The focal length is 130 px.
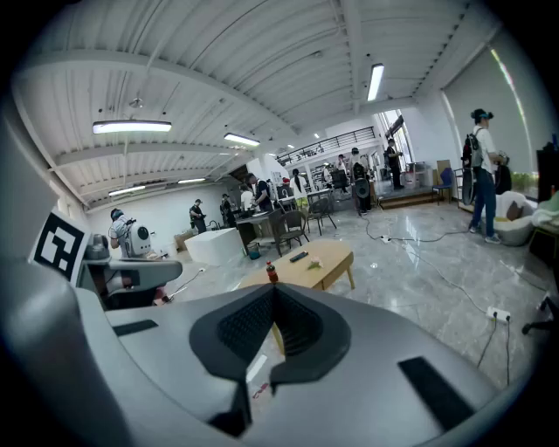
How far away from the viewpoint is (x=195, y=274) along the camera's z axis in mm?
2288

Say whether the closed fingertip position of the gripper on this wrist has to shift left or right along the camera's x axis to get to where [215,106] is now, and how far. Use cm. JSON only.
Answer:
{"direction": "left", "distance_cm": 109.0}

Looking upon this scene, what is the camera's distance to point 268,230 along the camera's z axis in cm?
266.0

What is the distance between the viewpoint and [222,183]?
5722 mm

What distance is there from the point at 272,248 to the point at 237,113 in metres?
2.883

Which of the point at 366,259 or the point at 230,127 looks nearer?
the point at 366,259

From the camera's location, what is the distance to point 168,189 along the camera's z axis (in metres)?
4.008

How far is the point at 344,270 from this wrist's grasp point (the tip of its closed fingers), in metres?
1.030

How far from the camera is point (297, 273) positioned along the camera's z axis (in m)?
0.895

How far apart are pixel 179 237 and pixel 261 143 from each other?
15.169 feet

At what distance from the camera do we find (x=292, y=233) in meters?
2.022

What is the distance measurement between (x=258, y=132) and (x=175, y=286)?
13.760 ft

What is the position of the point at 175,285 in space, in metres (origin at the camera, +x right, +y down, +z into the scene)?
(-1.936, 1.236, 1.989)

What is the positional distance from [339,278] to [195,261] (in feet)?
10.909

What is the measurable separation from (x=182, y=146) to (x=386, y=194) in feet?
18.333

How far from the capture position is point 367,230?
7.090 ft

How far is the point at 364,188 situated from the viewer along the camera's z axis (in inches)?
112.87

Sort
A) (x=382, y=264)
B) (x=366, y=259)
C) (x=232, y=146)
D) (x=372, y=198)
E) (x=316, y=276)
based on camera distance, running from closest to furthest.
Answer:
(x=316, y=276) < (x=382, y=264) < (x=366, y=259) < (x=372, y=198) < (x=232, y=146)

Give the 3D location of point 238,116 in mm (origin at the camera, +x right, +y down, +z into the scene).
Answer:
(-820, -2199, 2340)

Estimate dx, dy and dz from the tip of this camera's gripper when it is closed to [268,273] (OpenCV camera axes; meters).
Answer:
(-0.053, 0.312, 0.751)

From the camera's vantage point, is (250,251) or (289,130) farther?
(289,130)

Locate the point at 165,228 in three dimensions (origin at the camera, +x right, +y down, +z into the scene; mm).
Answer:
(-4070, 309, 3975)

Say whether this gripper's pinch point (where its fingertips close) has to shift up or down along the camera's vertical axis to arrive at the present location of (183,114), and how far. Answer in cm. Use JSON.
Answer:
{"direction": "up", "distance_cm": 188.9}

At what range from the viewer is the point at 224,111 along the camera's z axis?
201.1cm

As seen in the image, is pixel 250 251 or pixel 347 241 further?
pixel 250 251

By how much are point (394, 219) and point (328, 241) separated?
2.047 metres

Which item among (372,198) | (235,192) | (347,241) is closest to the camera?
(347,241)
